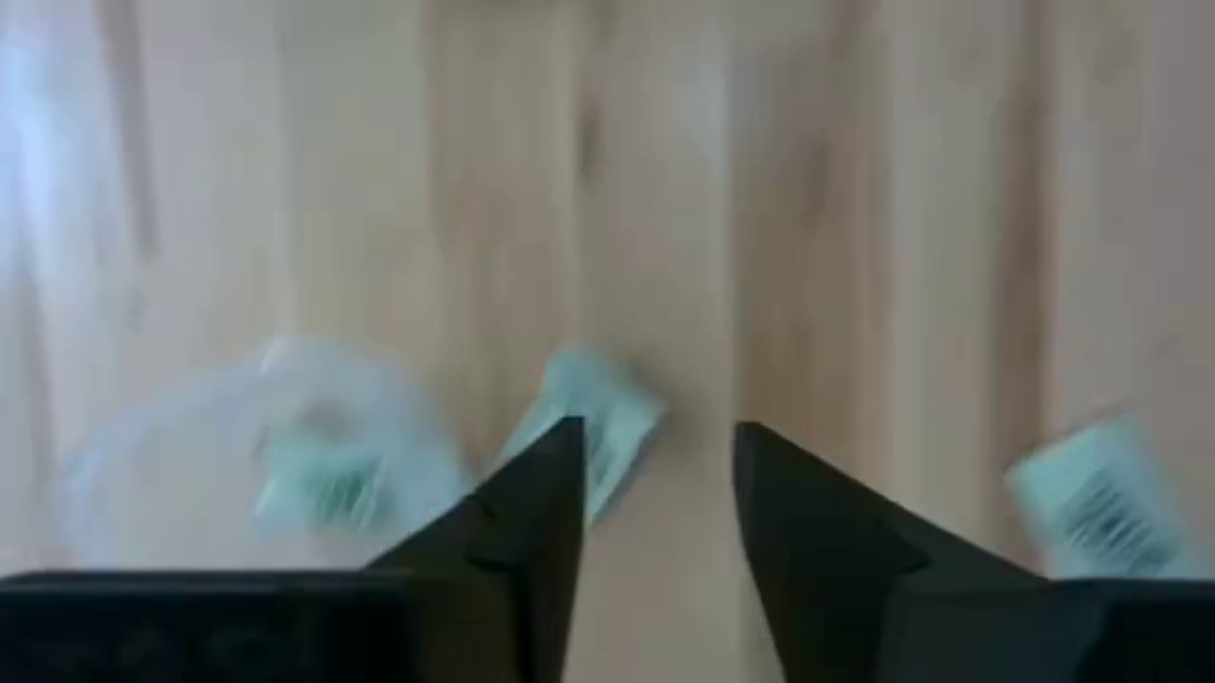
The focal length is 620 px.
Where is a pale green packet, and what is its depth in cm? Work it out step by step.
Pixel: (1090, 490)
Opposite edges: (1043, 549), (1168, 490)
Apparent size = √((1168 - 1043)² + (549 - 490)²) = 138 px
Real size ≈ 4.0 cm
Distance from the camera = focal length · real size / apparent size = 620 · 4.0 / 138 = 18.0 cm
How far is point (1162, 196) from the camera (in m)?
0.178
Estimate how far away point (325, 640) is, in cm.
3.6
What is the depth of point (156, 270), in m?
0.212
